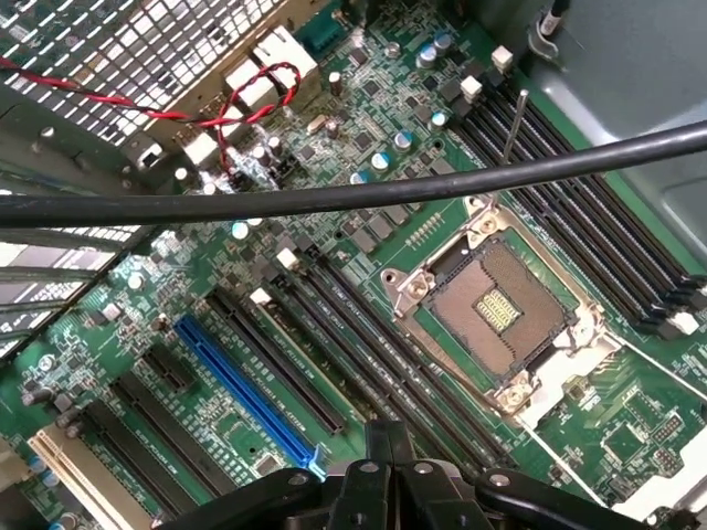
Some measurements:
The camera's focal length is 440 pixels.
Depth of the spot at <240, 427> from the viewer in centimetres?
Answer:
about 21.2 centimeters
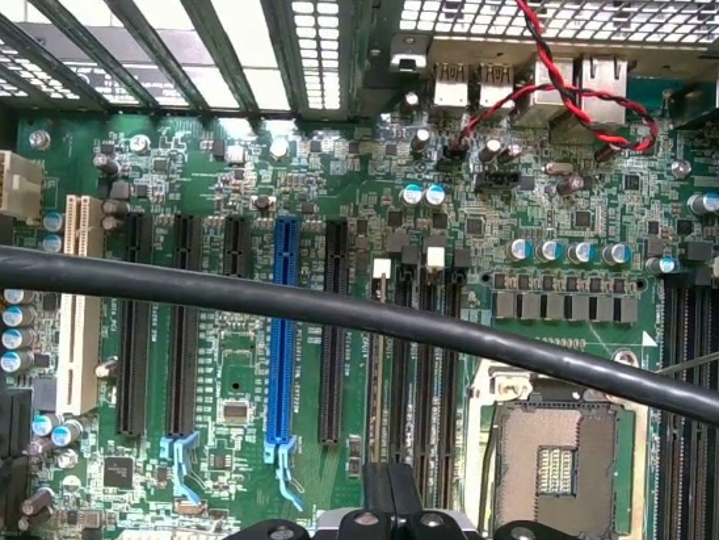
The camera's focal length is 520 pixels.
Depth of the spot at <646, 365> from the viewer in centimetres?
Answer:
about 21.9 centimeters
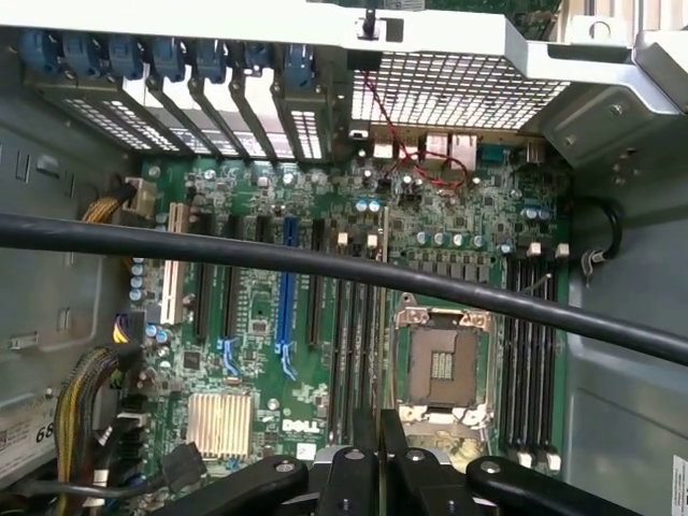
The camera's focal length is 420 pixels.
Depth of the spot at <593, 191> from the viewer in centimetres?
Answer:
about 28.7 centimeters
